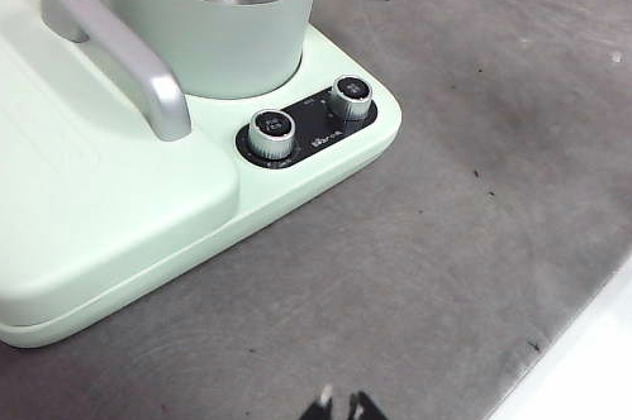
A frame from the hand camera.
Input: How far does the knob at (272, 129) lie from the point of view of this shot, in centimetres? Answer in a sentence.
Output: The depth of the knob at (272, 129) is 41.5 centimetres.
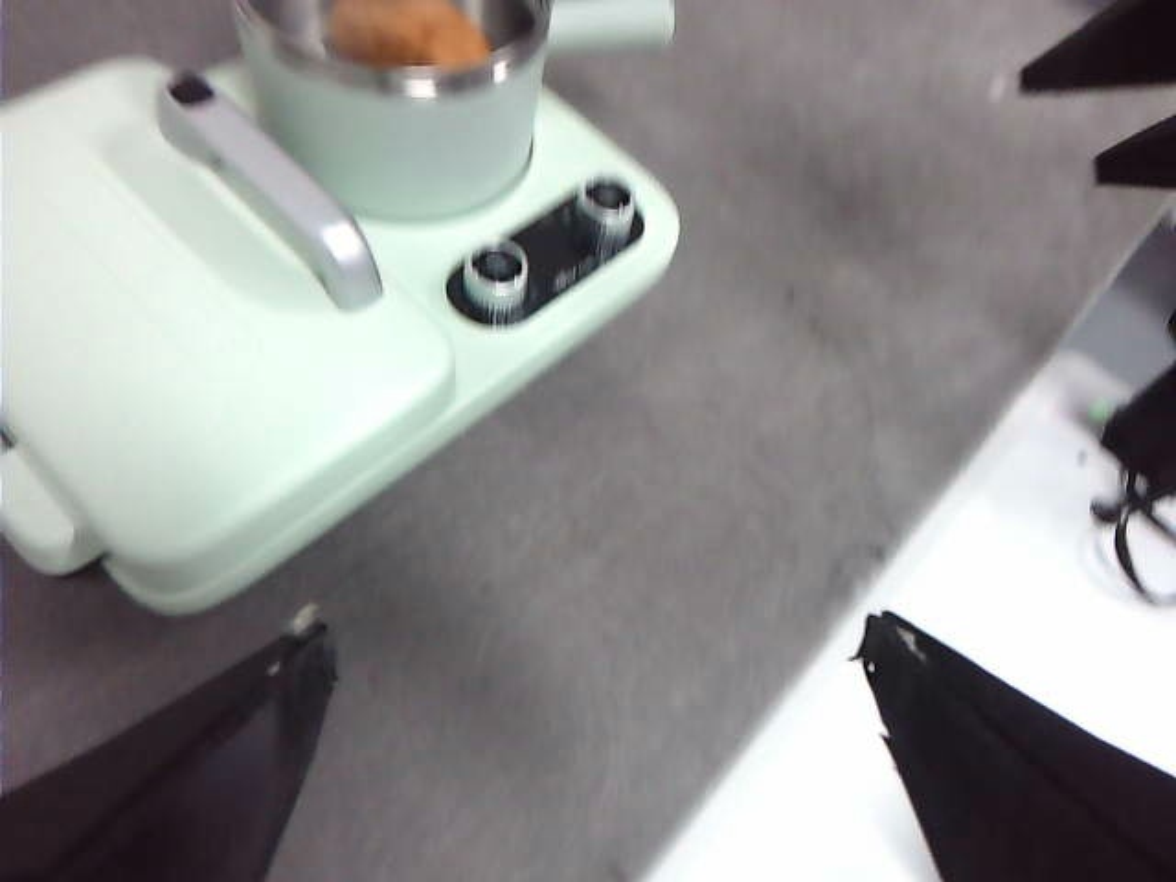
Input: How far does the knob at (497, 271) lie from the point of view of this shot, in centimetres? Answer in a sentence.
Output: The depth of the knob at (497, 271) is 42.9 centimetres.
